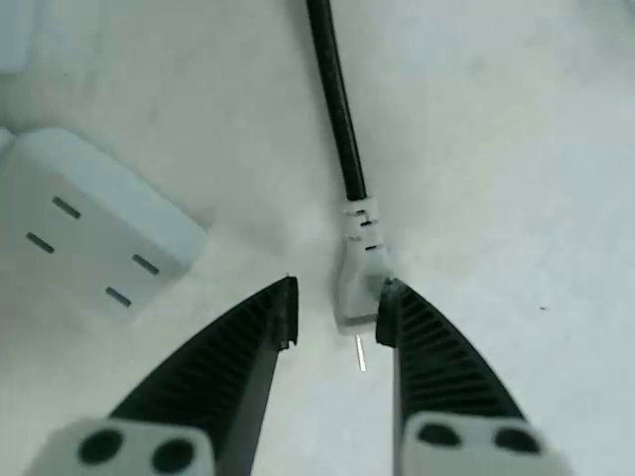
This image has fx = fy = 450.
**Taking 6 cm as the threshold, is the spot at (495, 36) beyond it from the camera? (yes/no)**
yes

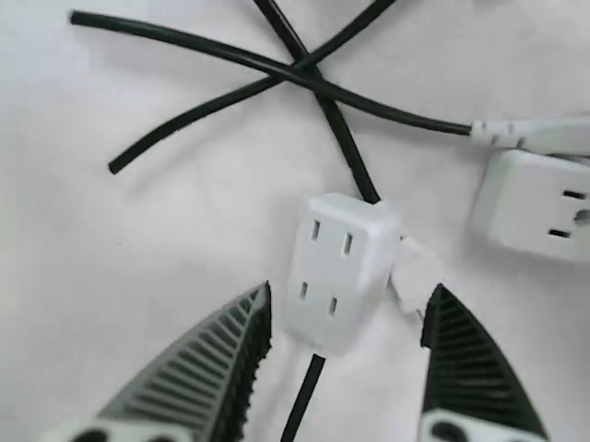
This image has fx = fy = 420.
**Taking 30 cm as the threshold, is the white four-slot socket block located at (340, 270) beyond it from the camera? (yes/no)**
no

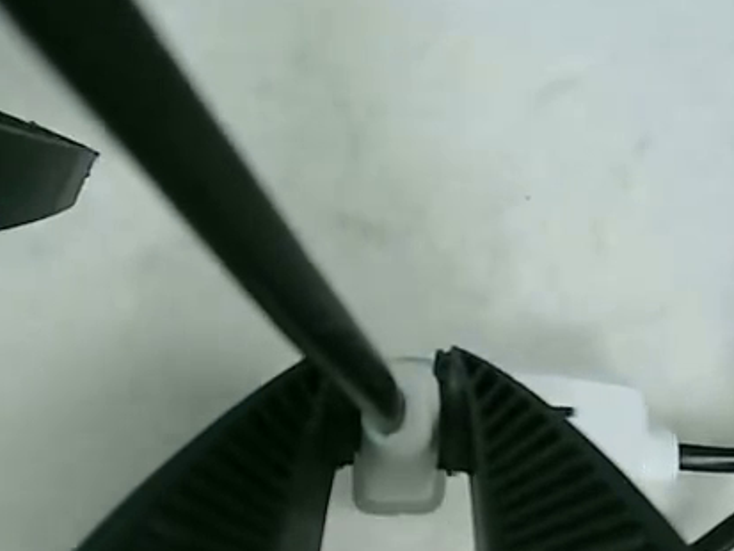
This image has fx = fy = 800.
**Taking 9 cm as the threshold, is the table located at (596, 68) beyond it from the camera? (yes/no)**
yes

